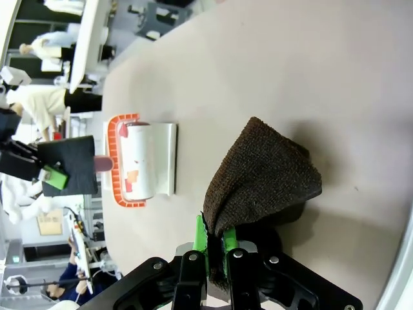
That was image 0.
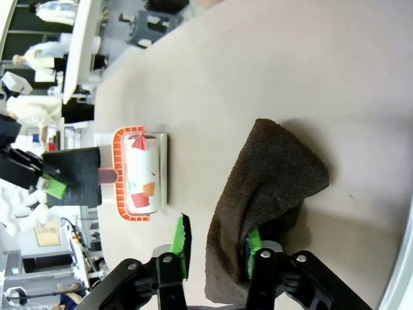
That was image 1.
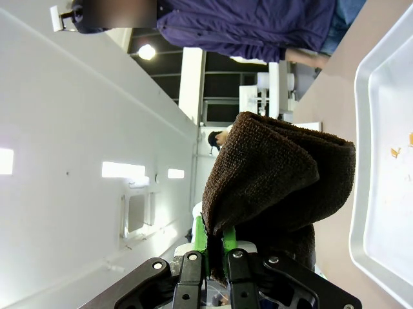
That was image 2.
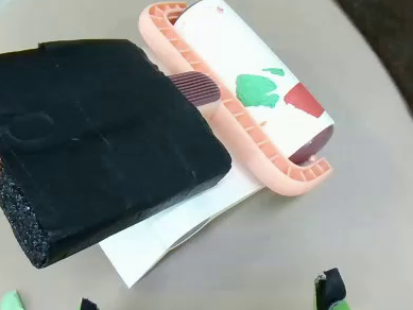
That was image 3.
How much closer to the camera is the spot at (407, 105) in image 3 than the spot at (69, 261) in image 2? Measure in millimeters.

1537mm

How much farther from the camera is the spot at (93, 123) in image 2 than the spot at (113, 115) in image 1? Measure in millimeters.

1678mm

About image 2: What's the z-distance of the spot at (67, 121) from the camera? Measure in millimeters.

1834mm

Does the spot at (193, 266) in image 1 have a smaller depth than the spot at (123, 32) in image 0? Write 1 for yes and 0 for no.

1

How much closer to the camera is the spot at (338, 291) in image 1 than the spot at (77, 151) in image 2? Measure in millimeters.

1914mm

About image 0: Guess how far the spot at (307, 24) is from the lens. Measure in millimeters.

173mm

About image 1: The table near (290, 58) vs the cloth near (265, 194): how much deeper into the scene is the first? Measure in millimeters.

51mm

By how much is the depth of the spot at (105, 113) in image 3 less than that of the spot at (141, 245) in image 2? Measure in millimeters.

3124mm

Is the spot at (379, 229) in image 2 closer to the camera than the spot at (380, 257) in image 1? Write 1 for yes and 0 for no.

0

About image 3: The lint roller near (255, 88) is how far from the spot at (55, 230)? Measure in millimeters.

130mm

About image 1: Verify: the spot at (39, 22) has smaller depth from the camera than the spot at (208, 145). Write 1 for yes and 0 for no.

0

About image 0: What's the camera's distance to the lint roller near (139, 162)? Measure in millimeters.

316mm

